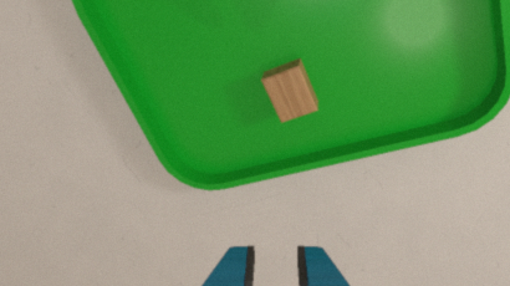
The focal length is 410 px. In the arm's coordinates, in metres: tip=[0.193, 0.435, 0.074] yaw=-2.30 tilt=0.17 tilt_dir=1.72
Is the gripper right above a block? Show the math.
Block: pixel (290, 90)
Where the gripper would land: (300, 88)
Gap right in the image ≈ -0.006 m
Gap up in the image ≈ -0.002 m
Image right, in the arm's axes = (cos(yaw), sin(yaw)) = (cos(-2.30), sin(-2.30)) = (-0.666, -0.746)
Image up, in the arm's axes = (-sin(yaw), cos(yaw)) = (0.746, -0.666)
Move = gap right × image right + gap up × image up = -0.006 × (-0.666, -0.746) + (-0.002) × (0.746, -0.666) = (0.003, 0.006) m
Target = tip + move = (0.193, 0.435) + (0.003, 0.006) = (0.196, 0.441) m
Length of the move = √(0.003² + 0.006²) = 0.007 m
Lined up (within 0.02 m)? 0.007 < 0.02, so yes
